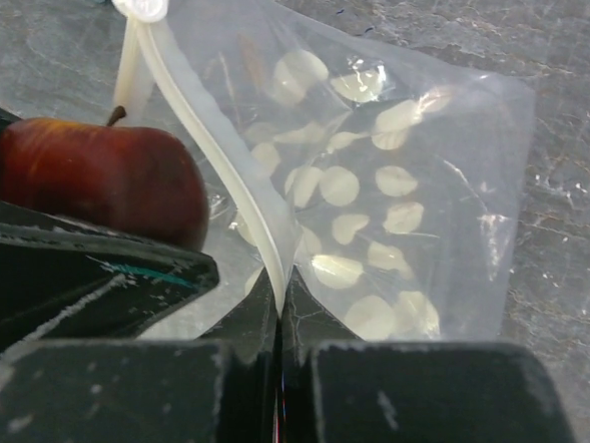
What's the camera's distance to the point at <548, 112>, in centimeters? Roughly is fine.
The camera is 31 centimeters from the point at <548, 112>.
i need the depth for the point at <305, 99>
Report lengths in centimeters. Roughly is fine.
Somewhere near 32 centimeters.
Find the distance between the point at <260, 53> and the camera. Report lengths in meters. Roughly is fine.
Estimated at 0.32 meters.
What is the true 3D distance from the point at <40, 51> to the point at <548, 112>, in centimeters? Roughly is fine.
It comes to 43 centimeters.
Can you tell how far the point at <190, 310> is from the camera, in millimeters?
Around 326 millimeters.
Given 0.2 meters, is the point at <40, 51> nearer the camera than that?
No.
